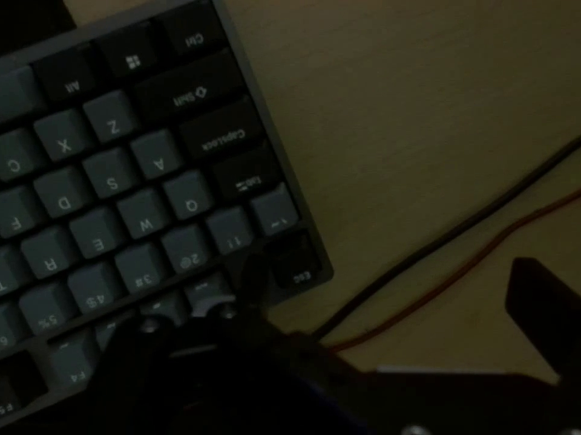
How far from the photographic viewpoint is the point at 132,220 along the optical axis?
17.8 cm

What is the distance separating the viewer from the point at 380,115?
0.210m

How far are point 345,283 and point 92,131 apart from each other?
0.437ft

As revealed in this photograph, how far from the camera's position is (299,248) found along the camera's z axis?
0.191 m

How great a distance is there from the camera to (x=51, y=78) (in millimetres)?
168

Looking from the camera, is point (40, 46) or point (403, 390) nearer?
point (403, 390)

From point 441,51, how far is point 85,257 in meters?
0.182

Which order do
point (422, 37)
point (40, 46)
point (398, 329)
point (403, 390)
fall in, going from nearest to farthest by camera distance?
point (403, 390)
point (40, 46)
point (422, 37)
point (398, 329)

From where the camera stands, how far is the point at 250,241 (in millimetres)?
185

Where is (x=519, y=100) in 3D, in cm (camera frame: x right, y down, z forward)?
(11.5, -5.9, 21.8)

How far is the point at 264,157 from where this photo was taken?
0.181 meters

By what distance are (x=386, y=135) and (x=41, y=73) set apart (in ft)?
0.476

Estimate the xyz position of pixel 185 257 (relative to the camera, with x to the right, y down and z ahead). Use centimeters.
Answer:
(-4.2, 1.6, 18.1)

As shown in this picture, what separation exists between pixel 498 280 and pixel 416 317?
0.050 metres

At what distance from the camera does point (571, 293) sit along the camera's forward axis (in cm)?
12.7

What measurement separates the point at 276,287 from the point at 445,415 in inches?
4.74

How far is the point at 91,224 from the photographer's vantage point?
176 millimetres

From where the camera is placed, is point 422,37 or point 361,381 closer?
point 361,381

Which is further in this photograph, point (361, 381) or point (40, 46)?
point (40, 46)

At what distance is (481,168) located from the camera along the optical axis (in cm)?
22.2

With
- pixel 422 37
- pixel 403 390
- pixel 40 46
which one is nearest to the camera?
pixel 403 390

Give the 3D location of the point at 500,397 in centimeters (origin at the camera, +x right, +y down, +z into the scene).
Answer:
(4.2, 3.6, 8.7)

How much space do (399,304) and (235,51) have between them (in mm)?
147
